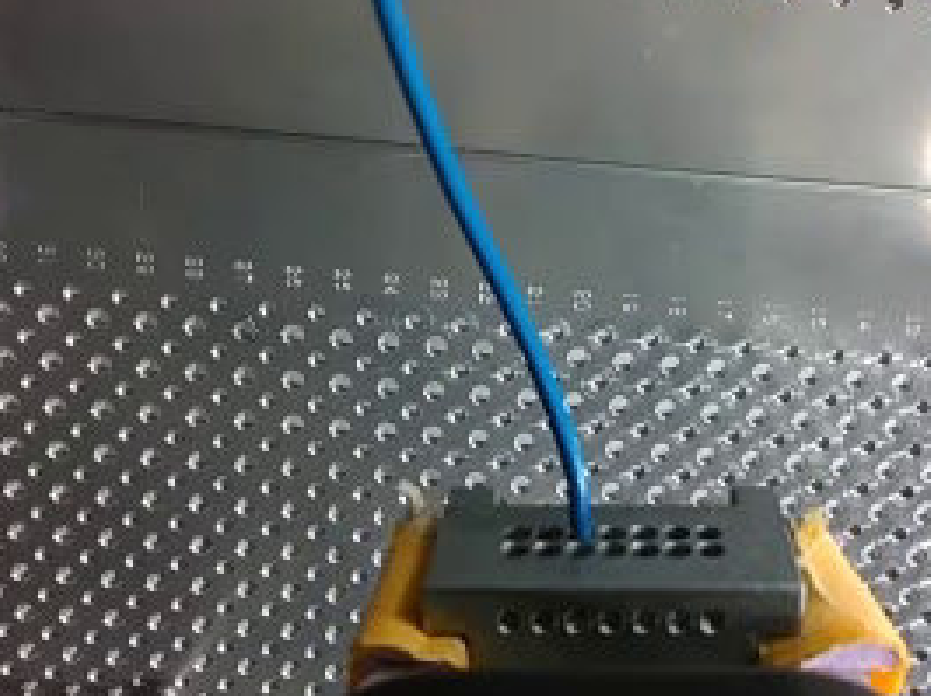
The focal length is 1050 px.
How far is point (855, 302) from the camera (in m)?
0.441
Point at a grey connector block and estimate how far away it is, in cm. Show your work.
Position in the image: (659, 596)
Endpoints: (428, 578), (799, 578)
Span in the image = 799 - 428 = 371 px
Actual span ≈ 4.2 cm
Distance = focal length × actual span / span in the image = 1050 × 4.2 / 371 = 11.9 cm
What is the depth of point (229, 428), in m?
0.454
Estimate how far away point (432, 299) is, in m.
0.439
